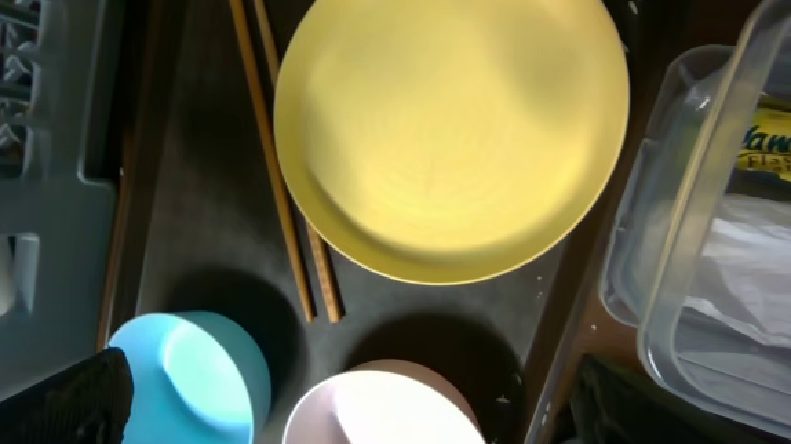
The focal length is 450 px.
### How far must the fingertips go to be at the chopstick at pixel (244,39)? Round it. Say it as you would aloud.
Twenty-five centimetres

### What's the left-right, up-down, front-back correction to get the jaws on the white bowl at pixel (382,421)? Round it. Say it as you would aloud.
Right: two centimetres, then down: fifteen centimetres, then forward: thirteen centimetres

